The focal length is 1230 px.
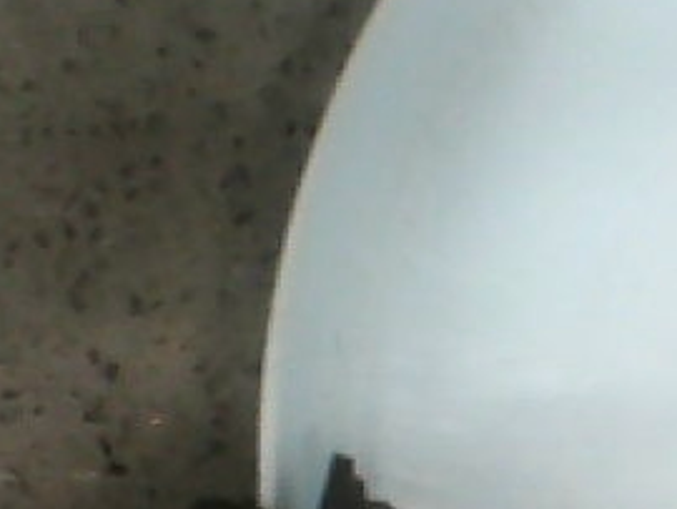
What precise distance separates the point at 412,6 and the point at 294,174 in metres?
0.024

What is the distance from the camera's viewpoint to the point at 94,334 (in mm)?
133

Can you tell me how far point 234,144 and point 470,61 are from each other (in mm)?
30

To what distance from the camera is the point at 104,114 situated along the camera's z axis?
5.39 inches

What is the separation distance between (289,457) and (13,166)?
4.4 cm

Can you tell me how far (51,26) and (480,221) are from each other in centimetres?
5.4

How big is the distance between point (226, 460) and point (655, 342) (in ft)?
0.171

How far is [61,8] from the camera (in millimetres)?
138

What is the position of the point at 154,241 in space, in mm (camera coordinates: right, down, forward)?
(-20, -1, 135)

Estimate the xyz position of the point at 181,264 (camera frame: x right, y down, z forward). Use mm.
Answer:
(-17, 1, 135)

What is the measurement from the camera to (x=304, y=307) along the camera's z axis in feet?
0.457

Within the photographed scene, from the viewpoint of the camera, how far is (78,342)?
133 mm

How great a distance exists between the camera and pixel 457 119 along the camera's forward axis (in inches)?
5.70

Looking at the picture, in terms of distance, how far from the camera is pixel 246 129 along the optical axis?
0.139m

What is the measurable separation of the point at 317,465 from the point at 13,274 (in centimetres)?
4.0

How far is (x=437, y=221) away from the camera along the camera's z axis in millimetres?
143

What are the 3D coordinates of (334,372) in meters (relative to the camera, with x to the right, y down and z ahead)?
(0.000, 0.014, 0.140)

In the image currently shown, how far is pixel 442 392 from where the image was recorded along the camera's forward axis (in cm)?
14.1
